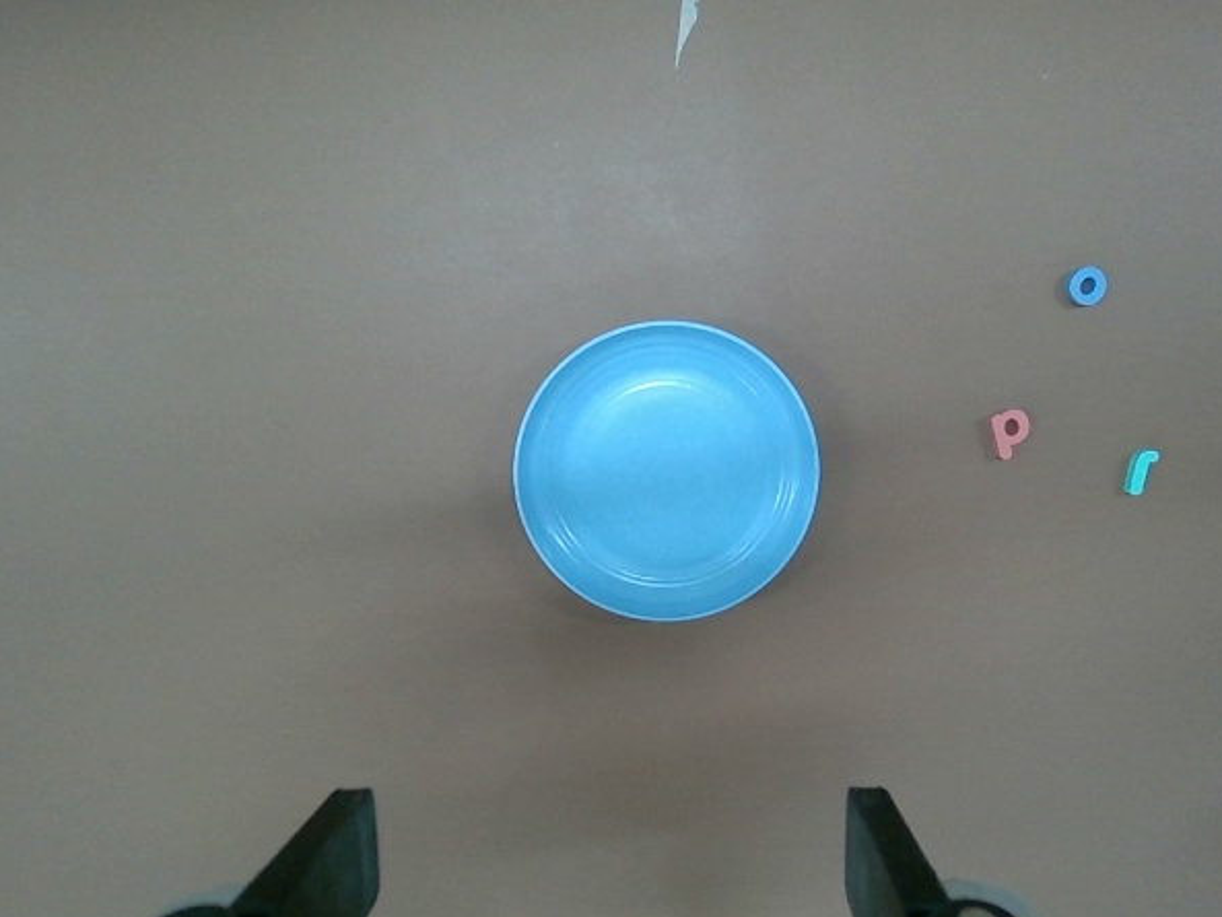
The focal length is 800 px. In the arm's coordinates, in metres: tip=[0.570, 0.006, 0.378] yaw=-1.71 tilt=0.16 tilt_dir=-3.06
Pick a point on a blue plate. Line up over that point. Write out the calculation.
Blue plate: at (668, 444)
Going straight down, the gripper lands at: (626, 458)
Offset right in the picture ≈ 0.028 m
Offset up in the picture ≈ 0.008 m
Picture right, in the arm's axes = (cos(yaw), sin(yaw)) = (cos(-1.71), sin(-1.71)) = (-0.139, -0.990)
Picture up, in the arm's axes = (-sin(yaw), cos(yaw)) = (0.990, -0.139)
Move = offset right × picture right + offset up × picture up = 0.028 × (-0.139, -0.990) + 0.008 × (0.990, -0.139) = (0.004, -0.029) m
Goal = tip + move = (0.570, 0.006) + (0.004, -0.029) = (0.574, -0.023) m
Distance to move = √(0.004² + (-0.029)²) = 0.029 m
Lined up before the move (within 0.02 m)? 0.029 ≥ 0.02, so no
